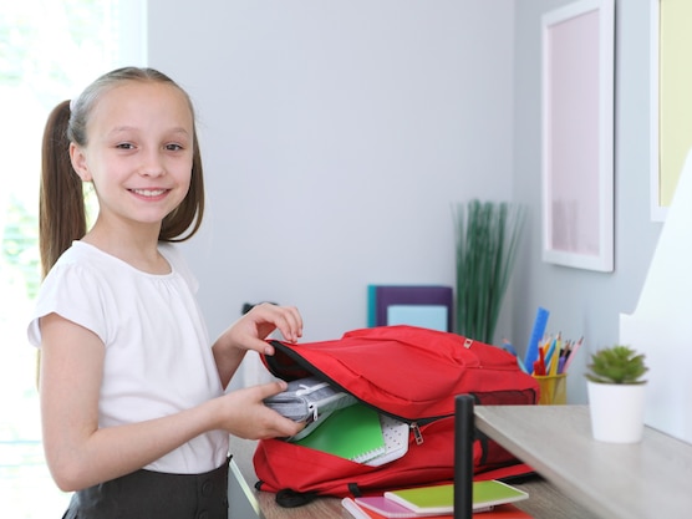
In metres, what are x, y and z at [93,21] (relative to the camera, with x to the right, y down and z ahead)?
(-0.54, -0.51, 2.23)

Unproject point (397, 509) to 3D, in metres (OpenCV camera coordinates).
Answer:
(0.06, 0.30, 1.24)

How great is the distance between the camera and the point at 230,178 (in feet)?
7.05

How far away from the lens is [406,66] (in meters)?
2.23

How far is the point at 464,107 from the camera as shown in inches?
88.9

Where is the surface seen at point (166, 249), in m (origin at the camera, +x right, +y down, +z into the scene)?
(-0.25, -0.01, 1.46)

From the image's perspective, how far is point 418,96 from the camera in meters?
2.24

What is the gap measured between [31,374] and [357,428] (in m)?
1.12

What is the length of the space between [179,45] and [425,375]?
105cm

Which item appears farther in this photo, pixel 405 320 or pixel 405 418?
pixel 405 320

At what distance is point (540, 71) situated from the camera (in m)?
2.11

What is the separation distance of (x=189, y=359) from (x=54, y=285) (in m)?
0.21

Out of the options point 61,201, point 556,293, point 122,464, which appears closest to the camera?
point 122,464

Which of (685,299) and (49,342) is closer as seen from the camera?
(685,299)

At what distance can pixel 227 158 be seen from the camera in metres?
2.15

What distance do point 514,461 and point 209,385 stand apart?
0.44m

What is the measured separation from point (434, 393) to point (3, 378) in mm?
1217

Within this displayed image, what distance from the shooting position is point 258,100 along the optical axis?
7.09ft

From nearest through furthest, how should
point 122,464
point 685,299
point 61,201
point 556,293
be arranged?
point 685,299, point 122,464, point 61,201, point 556,293

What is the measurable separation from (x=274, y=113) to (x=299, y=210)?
209 millimetres

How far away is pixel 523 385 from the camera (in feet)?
4.78

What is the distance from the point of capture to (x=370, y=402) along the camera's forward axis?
1308mm
